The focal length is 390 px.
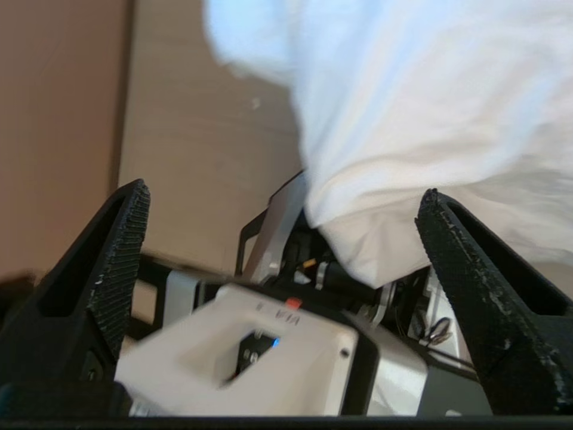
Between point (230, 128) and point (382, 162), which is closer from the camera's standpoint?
point (382, 162)

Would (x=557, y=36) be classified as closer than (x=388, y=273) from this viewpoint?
Yes

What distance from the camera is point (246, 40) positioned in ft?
1.68

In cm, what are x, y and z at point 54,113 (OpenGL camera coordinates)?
(-67.5, 29.4, -106.0)

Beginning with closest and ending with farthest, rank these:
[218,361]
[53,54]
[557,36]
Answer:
[557,36], [218,361], [53,54]

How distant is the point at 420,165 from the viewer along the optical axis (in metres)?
0.39

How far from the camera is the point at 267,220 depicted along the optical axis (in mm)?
937

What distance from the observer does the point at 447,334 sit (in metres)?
0.50

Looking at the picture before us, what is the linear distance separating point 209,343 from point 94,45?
1059mm

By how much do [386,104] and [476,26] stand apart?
0.311 ft

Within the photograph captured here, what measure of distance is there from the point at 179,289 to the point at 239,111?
2.351ft

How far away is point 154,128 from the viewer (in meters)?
1.31

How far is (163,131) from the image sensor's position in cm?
129.7

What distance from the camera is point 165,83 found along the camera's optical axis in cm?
125.3

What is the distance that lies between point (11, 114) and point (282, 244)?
0.79m

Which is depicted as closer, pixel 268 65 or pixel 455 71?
pixel 455 71

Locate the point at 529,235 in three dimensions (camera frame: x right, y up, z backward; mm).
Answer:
(259, -22, -433)

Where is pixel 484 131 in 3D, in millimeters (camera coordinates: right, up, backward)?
(180, 76, -366)

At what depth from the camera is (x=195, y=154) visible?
125.3 centimetres

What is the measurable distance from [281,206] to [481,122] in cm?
57.6

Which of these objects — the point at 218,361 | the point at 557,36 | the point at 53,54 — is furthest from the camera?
the point at 53,54

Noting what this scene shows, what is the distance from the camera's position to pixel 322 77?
0.39 meters

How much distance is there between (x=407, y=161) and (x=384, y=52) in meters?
0.10
